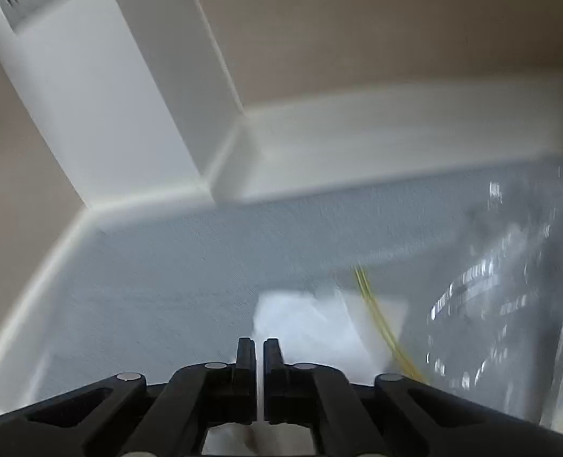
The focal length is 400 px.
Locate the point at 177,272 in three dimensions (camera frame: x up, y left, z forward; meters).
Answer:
(-0.036, 0.086, 0.318)

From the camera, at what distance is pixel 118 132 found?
333 millimetres

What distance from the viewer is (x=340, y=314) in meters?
0.255

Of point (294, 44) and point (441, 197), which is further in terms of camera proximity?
point (294, 44)

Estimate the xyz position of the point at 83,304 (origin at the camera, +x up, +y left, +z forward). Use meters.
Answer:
(-0.067, 0.177, 0.317)

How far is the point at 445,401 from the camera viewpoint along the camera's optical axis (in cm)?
7.3

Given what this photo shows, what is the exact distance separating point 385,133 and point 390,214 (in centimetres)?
16.5

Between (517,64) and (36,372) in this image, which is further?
(517,64)

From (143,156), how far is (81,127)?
6.8cm

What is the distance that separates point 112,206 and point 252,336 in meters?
0.220

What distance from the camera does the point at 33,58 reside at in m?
0.284

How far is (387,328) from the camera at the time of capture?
236 millimetres

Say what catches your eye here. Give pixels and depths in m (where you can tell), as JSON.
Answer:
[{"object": "crumpled tissue", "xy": [310, 328], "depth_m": 0.252}, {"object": "grey mat", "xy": [160, 280], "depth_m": 0.316}, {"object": "clear zip bag", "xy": [497, 300]}]

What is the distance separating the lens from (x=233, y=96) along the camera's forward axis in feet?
1.448

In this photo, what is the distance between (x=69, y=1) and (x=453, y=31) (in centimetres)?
37.0

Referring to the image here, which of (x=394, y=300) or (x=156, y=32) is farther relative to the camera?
(x=156, y=32)

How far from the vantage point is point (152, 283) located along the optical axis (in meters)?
0.316

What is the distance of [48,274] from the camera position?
32.6cm
